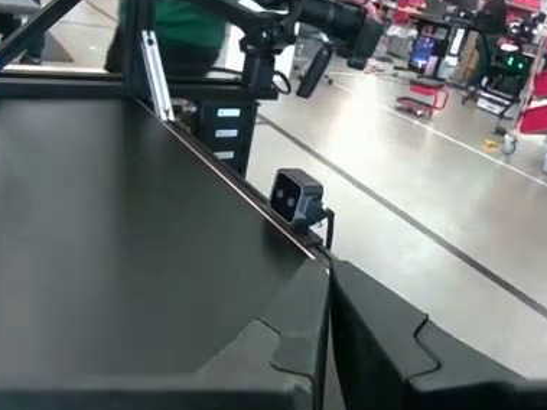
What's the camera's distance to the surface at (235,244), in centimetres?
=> It's about 43.1 centimetres away.
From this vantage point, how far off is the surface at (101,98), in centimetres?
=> Around 72.5 centimetres.
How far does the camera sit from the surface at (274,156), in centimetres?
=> Somewhere near 304.3 centimetres.
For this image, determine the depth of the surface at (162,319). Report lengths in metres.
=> Estimated at 0.329 metres.
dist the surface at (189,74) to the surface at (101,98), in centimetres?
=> Somewhere around 20.8 centimetres.
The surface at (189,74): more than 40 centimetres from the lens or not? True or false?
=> true
